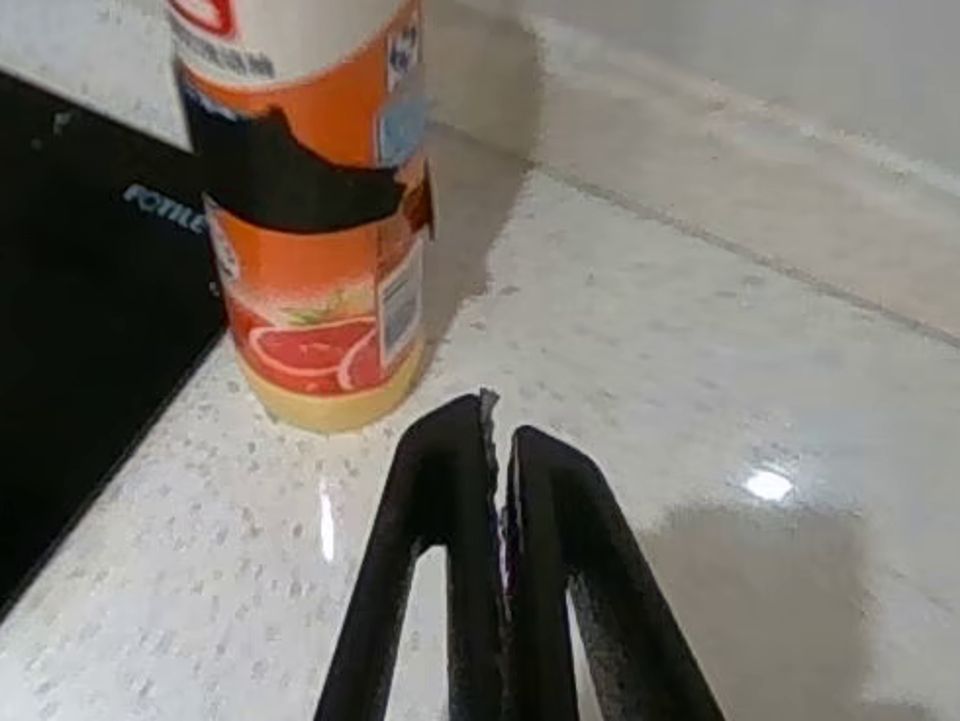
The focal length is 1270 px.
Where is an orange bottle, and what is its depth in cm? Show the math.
Pixel: (296, 112)
Edges: (181, 107), (428, 103)
Size in the image = sqrt((428 - 181)^2 + (107 - 103)^2) = 247 px
True size ≈ 5.2 cm
Distance from the camera = focal length * true size / size in the image = 1270 * 5.2 / 247 = 26.7 cm
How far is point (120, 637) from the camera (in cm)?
33.6
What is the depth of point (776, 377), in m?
0.368
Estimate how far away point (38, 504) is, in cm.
35.4
